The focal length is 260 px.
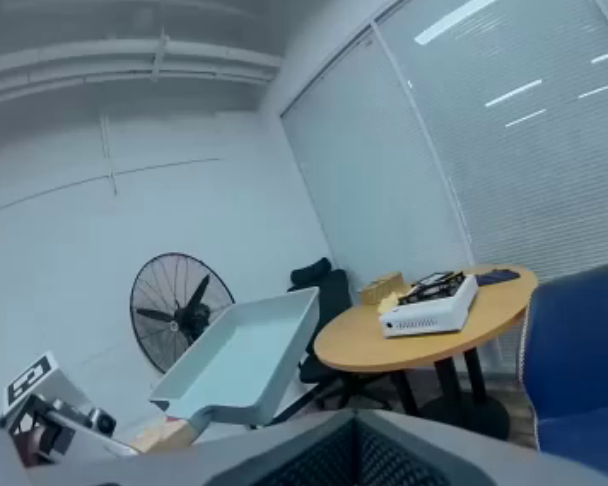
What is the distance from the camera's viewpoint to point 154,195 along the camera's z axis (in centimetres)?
166.3

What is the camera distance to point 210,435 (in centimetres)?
140.4

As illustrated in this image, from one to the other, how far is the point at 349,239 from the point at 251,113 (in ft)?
4.501

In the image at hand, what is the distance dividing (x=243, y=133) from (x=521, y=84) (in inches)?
75.53

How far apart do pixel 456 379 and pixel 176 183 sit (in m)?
1.968

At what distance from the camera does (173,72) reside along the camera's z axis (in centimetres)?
157.5

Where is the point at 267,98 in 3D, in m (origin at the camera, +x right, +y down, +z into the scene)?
(-0.354, -1.258, 2.175)

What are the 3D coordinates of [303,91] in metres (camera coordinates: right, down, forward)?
(-0.044, -1.140, 1.850)

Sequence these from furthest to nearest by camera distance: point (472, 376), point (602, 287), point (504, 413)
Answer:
point (472, 376) > point (504, 413) > point (602, 287)

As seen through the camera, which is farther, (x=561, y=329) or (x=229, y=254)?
(x=229, y=254)

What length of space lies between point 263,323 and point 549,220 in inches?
51.03

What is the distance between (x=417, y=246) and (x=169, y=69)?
6.481 feet

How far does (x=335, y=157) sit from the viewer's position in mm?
1811

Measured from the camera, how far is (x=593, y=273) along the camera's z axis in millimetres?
386

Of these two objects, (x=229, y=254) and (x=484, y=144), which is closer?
(x=484, y=144)

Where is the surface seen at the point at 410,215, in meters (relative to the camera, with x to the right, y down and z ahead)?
(0.634, -0.177, 1.466)

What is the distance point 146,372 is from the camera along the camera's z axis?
4.514 ft

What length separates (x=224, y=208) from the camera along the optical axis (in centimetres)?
187.7

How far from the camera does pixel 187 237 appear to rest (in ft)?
5.607

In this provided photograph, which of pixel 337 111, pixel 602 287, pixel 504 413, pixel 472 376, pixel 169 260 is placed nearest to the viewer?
pixel 602 287

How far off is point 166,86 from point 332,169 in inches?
57.41

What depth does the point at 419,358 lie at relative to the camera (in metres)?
0.560

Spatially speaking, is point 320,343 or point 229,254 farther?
point 229,254
